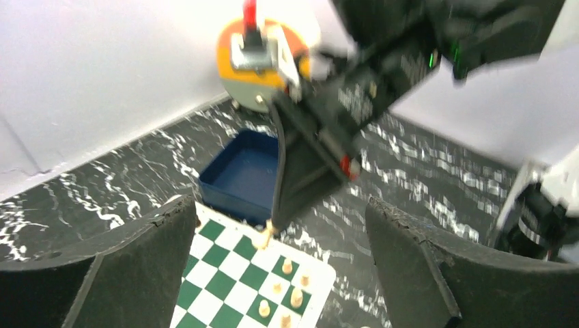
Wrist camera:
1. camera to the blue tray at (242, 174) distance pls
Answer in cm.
about 62.5 cm
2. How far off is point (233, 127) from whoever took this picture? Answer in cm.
about 74.9 cm
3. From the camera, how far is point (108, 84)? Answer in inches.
about 24.4 in
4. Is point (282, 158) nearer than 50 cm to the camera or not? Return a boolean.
true
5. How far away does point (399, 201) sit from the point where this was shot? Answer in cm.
about 59.8 cm
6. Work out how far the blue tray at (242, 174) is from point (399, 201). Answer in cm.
about 32.6 cm
